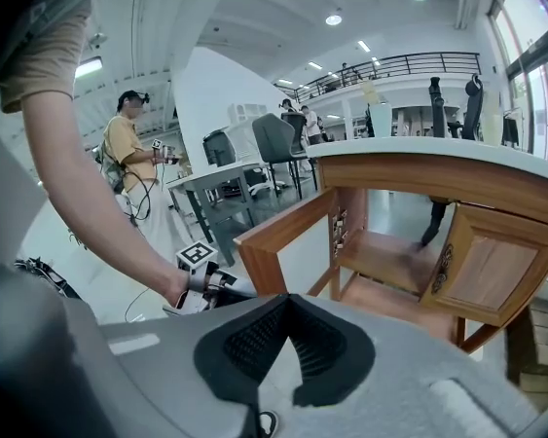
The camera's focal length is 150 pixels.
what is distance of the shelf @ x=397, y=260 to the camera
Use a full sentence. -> The camera is separated from the shelf @ x=397, y=260 by 36.3 cm.
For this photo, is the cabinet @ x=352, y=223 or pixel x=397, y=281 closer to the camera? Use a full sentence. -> Between the cabinet @ x=352, y=223 and pixel x=397, y=281, the lens is nearest to pixel x=397, y=281.
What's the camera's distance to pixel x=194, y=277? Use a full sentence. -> The distance between the lens and pixel x=194, y=277 is 24.7 cm.
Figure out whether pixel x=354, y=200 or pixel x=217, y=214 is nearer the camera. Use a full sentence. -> Of pixel x=354, y=200 and pixel x=217, y=214, the one nearer the lens is pixel x=354, y=200.
